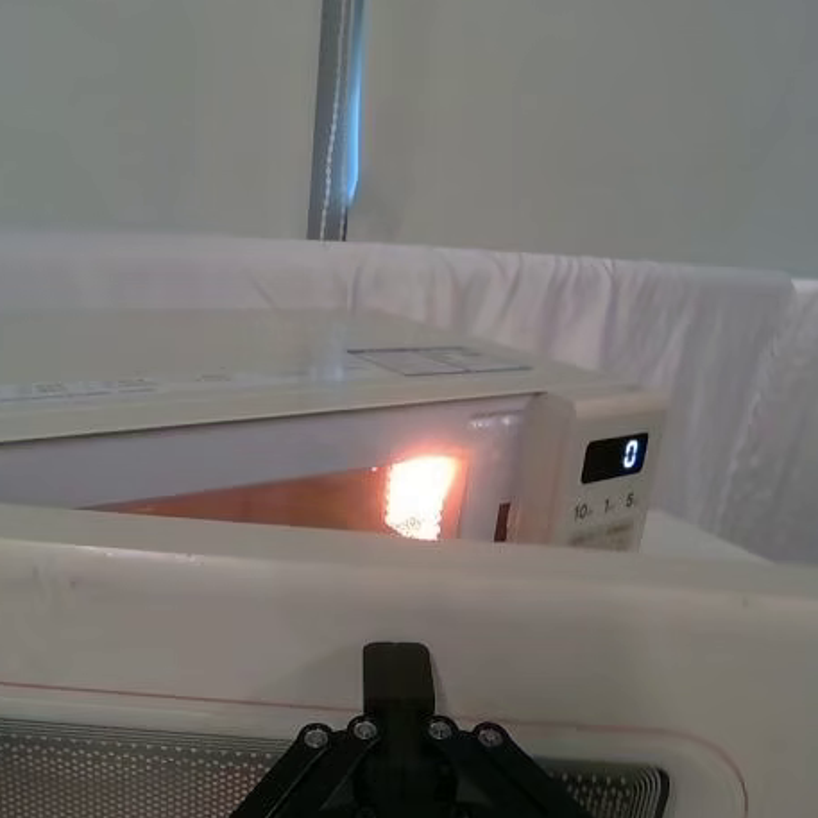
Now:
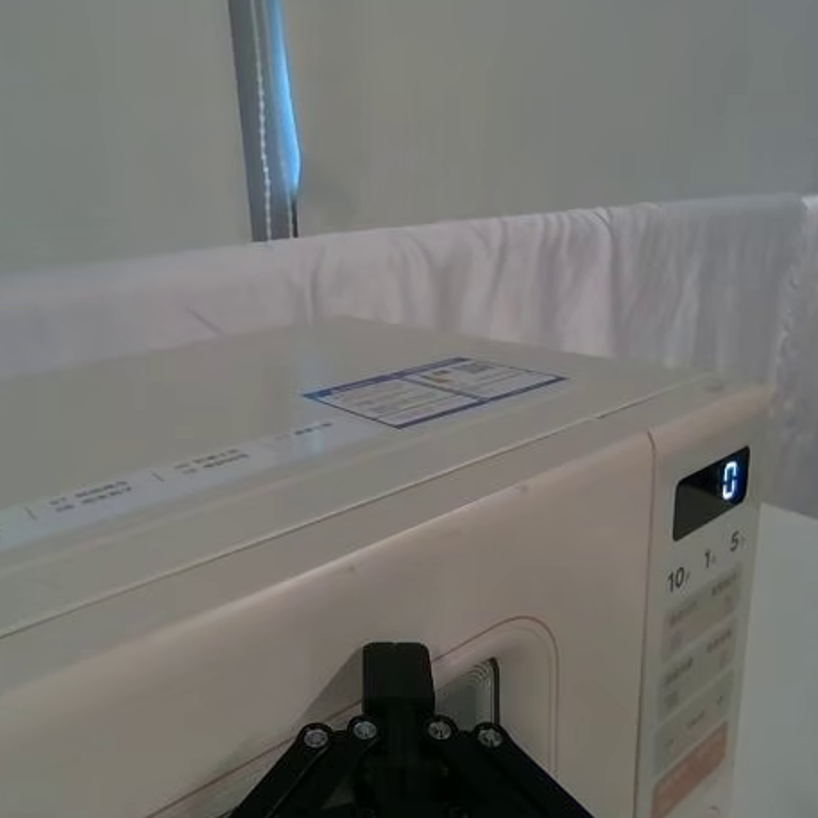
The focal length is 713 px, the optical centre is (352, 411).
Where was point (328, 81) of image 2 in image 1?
[393, 114]
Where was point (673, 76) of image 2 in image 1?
[701, 153]
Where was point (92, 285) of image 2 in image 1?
[184, 252]
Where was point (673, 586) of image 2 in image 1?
[578, 516]
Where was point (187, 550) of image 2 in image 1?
[274, 408]
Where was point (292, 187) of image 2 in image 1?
[348, 198]
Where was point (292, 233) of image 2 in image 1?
[342, 236]
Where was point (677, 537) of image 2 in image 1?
[584, 482]
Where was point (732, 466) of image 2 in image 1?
[634, 444]
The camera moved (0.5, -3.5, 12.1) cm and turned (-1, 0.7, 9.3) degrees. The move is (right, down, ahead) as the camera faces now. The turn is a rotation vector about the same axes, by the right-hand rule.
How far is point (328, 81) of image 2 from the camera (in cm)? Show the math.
In image 1: (393, 114)
Lens distortion: small
Corrected for the turn = (393, 114) rotated by (1, -0.7, -9.3) degrees = (335, 97)
Disparity in y = 97 - 81 = 16 px
Pixels from centre = 97 - 411 = -314 px
Depth = (focal length * move down - pixels from centre * move ahead) / disparity = (713 * (-3.5) - (-314) * 12.1) / 16 = (-2495.5 - (-3799.4)) / 16 = 1303.9 / 16 = 81.5 cm
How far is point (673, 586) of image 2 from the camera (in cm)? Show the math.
In image 1: (578, 516)
Lens distortion: small
Corrected for the turn = (578, 516) rotated by (1, -0.7, -9.3) degrees = (581, 466)
Disparity in y = 466 - 586 = -120 px
Pixels from centre = 466 - 411 = 55 px
Depth = (focal length * move down - pixels from centre * move ahead) / disparity = (713 * (-3.5) - 55 * 12.1) / (-120) = (-2495.5 - 665.5) / (-120) = -3161 / (-120) = 26.3 cm
